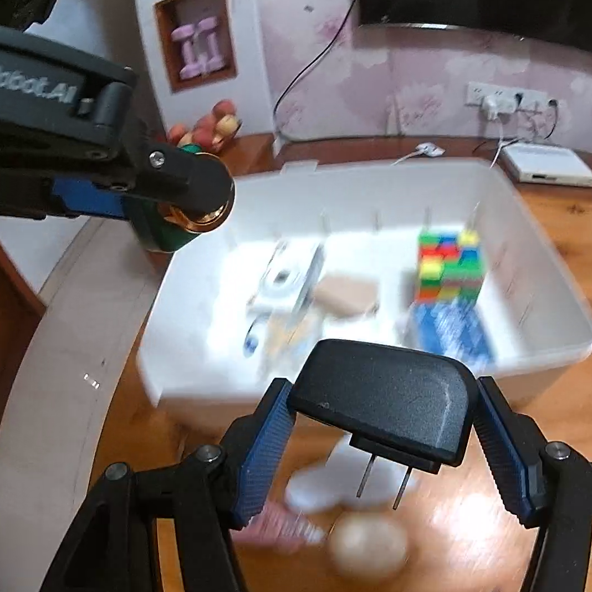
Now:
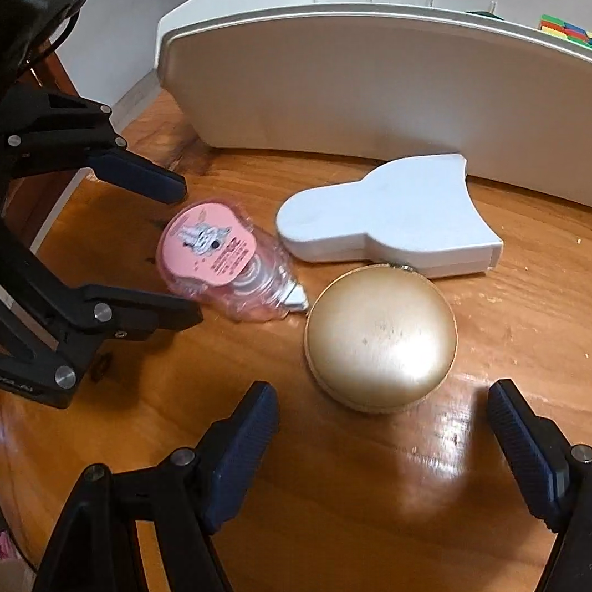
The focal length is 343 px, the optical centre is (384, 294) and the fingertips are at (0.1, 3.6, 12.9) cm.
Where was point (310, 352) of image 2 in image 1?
[332, 561]
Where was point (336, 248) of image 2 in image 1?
[325, 504]
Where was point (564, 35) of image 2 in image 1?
[440, 268]
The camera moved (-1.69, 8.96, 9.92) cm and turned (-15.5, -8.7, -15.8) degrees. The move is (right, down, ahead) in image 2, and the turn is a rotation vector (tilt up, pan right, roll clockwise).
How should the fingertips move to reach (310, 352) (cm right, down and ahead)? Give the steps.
Match in image 1: (332, 561)
Lens distortion: too large to triangulate
Estimated depth ≈ 11.3 cm
Right of the camera = (x − centre x) × depth / focal length = (310 − 384) × 11.3 / 343 = -2.4 cm
Down from the camera = (y − centre y) × depth / focal length = (352 − 294) × 11.3 / 343 = 1.9 cm
From the fingertips = (right, down, depth) − fingertips = (-2.4, 1.9, 11.3) − (0.1, 3.6, 12.9) = (-2.5, -1.7, -1.6) cm
Between the fingers? no
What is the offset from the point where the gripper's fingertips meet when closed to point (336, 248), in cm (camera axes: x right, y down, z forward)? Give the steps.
Match in image 1: (325, 504)
Lens distortion: too large to triangulate
Estimated depth ≈ 13.0 cm
Right of the camera = (x − centre x) × depth / focal length = (336 − 384) × 13.0 / 343 = -1.8 cm
Down from the camera = (y − centre y) × depth / focal length = (248 − 294) × 13.0 / 343 = -1.7 cm
From the fingertips = (right, down, depth) − fingertips = (-1.8, -1.7, 13.0) − (0.1, 3.6, 12.9) = (-1.9, -5.3, 0.1) cm
Between the fingers? no
